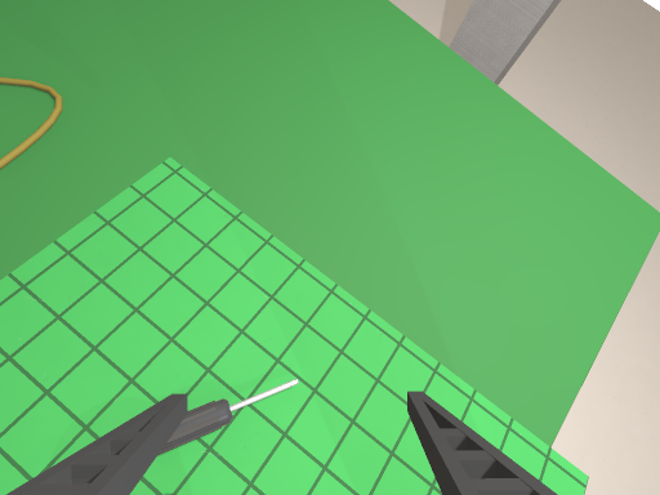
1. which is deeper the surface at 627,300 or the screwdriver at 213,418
I think the surface at 627,300.
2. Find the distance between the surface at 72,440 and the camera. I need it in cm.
Somewhere near 27.3 cm.
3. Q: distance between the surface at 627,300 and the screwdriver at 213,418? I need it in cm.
approx 201.2 cm
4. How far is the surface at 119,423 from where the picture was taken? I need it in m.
0.284 m from the camera.
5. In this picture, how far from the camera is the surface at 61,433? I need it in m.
Close to 0.274 m.
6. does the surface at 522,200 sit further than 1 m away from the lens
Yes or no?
no
